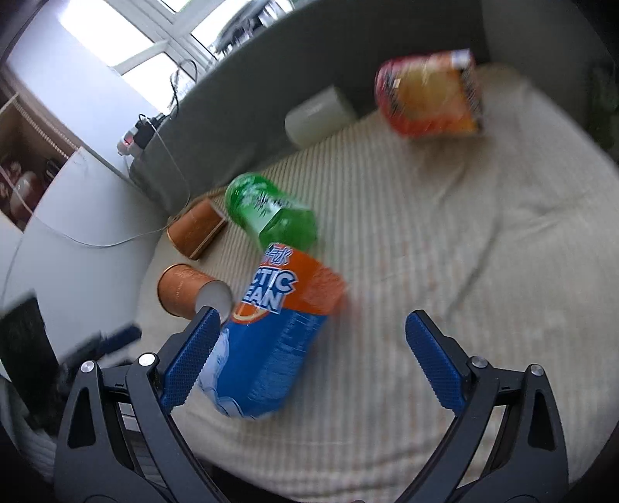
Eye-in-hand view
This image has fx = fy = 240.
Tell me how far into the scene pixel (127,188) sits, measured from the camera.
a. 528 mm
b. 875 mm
a
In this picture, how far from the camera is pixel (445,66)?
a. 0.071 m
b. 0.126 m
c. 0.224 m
b
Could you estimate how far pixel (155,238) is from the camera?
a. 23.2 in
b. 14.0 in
a
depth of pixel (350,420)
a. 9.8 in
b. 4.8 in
b
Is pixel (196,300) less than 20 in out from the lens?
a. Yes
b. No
a
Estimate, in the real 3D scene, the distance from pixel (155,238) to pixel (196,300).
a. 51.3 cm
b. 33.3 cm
a
